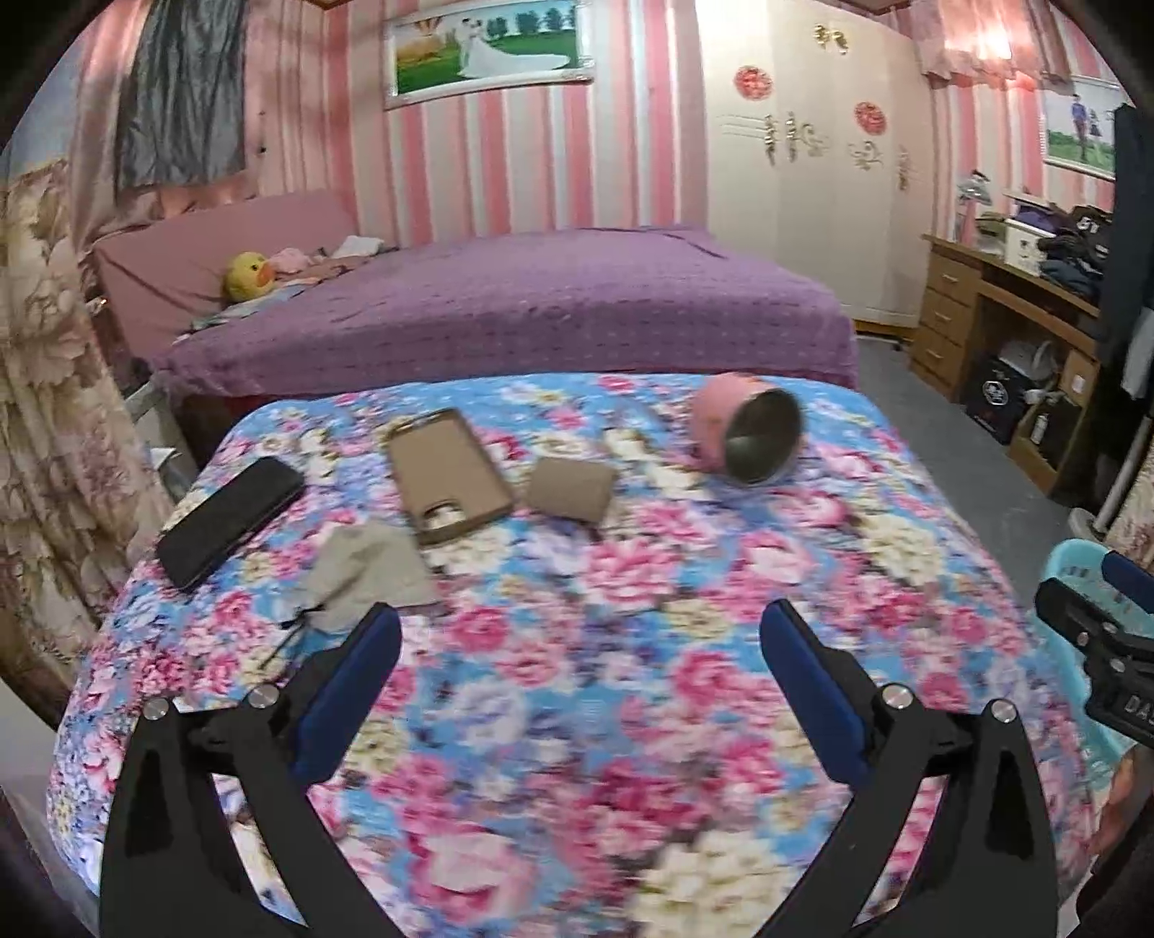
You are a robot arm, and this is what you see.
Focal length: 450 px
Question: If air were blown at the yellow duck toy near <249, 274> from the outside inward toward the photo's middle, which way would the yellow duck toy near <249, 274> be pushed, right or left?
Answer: Right

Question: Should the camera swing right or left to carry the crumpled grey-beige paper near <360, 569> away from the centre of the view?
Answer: Right

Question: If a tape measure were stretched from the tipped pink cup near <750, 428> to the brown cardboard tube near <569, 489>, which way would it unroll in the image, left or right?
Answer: Left

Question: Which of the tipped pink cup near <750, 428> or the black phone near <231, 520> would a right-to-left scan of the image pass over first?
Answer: The tipped pink cup

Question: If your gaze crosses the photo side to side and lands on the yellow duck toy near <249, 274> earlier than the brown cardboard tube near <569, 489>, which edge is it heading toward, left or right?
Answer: Right

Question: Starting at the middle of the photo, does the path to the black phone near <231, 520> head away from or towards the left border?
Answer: Towards

